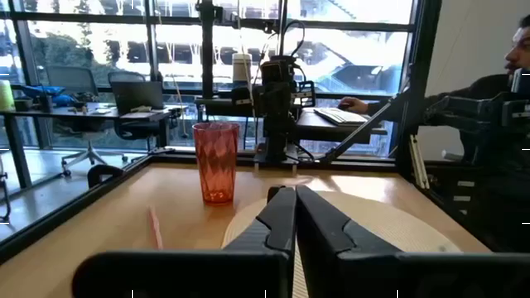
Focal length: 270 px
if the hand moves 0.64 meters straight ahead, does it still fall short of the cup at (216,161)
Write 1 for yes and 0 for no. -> 0
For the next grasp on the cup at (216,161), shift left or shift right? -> left
